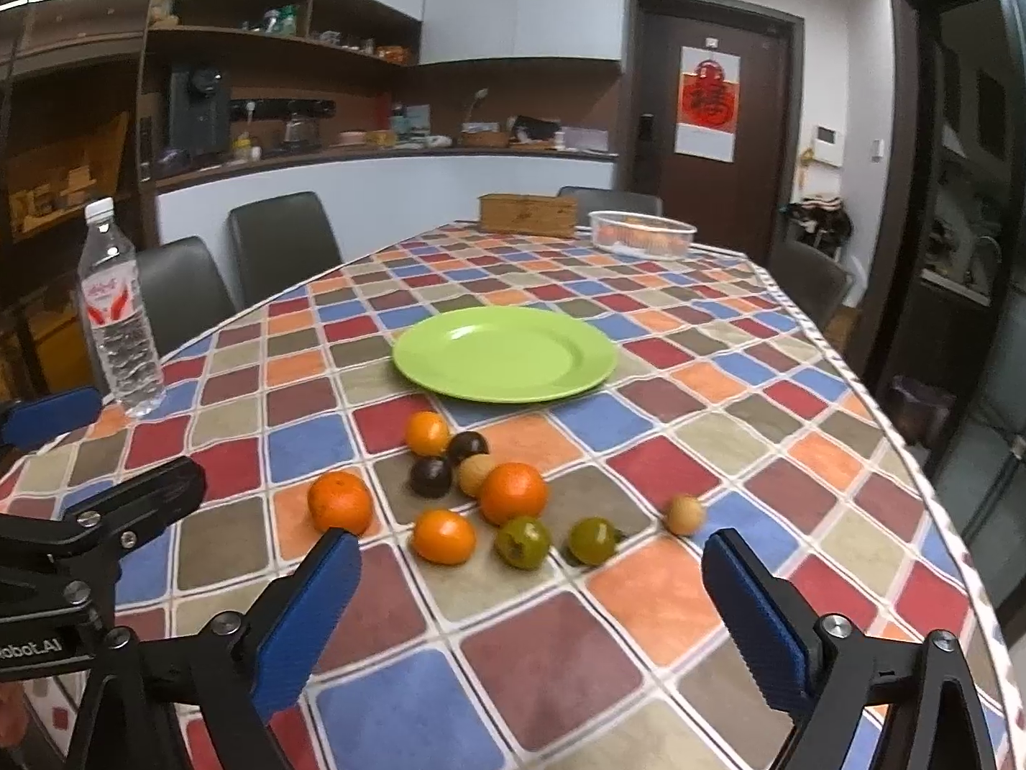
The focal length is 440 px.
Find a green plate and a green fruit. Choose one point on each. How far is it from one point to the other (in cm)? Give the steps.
Green plate: pixel (490, 352), depth ~ 45.7 cm
Green fruit: pixel (523, 543), depth ~ 22.3 cm
Difference across the image ~ 13.0 cm
Depth difference = 45.7 - 22.3 = 23.4 cm
Distance = sqrt(difference across the image**2 + depth difference**2) = sqrt(13.0**2 + 23.4**2) = 26.8 cm
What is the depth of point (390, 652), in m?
0.181
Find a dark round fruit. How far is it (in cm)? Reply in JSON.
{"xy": [431, 476], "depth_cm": 27.2}
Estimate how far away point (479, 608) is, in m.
0.209
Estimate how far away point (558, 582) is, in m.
0.226
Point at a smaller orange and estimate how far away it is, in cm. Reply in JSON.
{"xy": [339, 498], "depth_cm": 23.0}
